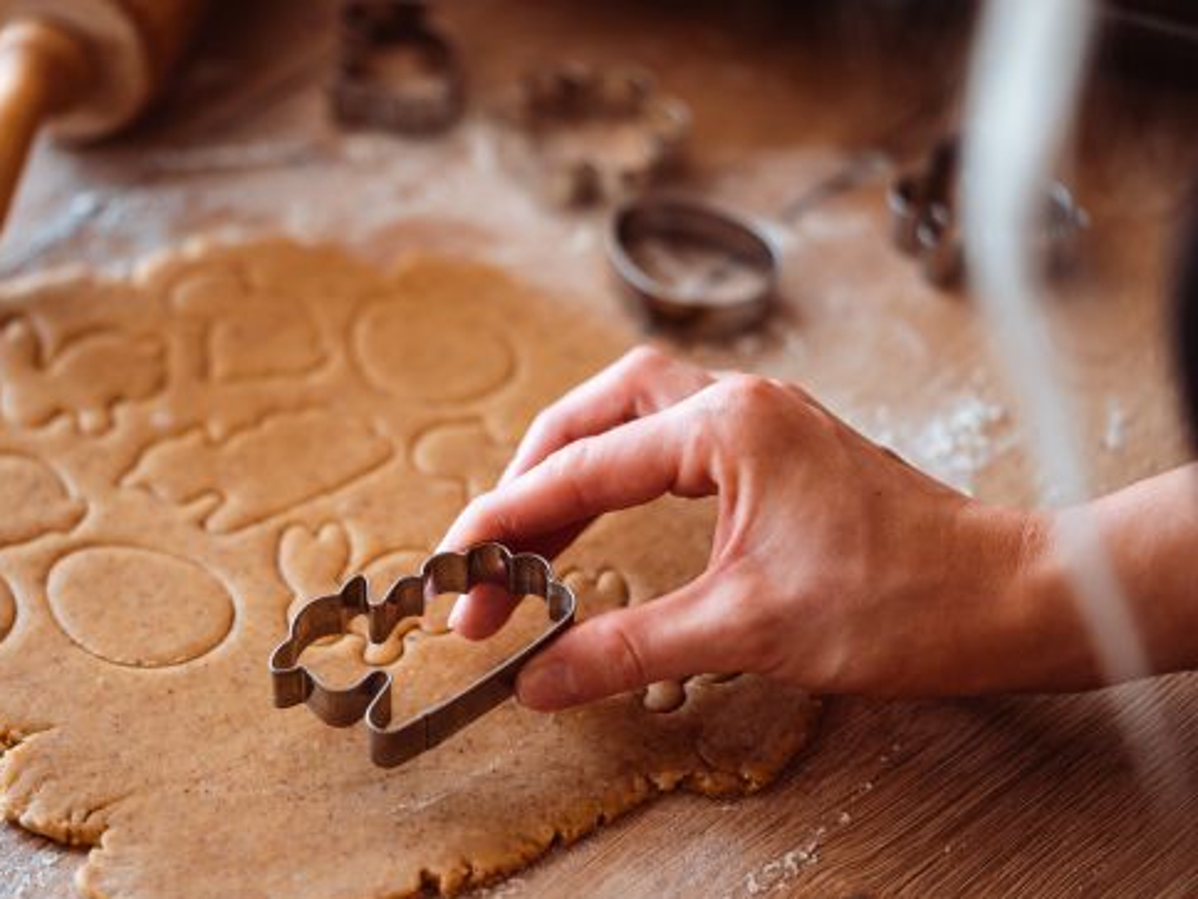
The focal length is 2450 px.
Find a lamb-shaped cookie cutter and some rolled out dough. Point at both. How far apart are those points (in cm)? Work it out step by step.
Lamb-shaped cookie cutter: at (387, 622), depth ≈ 58.8 cm
Rolled out dough: at (191, 555), depth ≈ 61.9 cm
Offset in the image plane ≈ 5.3 cm
Depth offset = 61.9 - 58.8 = 3.1 cm
Distance = √(offset in the image plane² + depth offset²) = √(5.3² + 3.1²) = 6.1 cm
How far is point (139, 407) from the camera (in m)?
0.659
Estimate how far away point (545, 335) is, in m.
0.698
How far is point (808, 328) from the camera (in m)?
0.716
